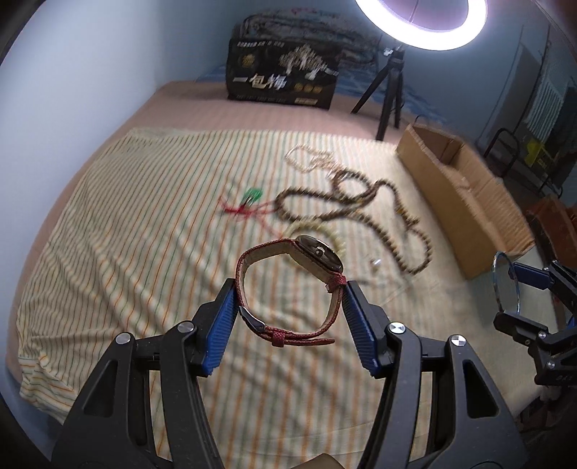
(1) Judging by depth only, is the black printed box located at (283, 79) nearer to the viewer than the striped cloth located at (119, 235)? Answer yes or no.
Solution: no
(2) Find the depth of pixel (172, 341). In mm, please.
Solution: I'd estimate 67 mm.
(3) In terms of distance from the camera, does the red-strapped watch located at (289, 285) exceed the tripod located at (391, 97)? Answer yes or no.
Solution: no
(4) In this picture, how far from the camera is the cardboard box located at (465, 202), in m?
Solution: Approximately 0.195 m.
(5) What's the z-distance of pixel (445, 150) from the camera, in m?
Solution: About 0.341 m from the camera.
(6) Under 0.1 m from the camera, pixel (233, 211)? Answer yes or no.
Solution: no
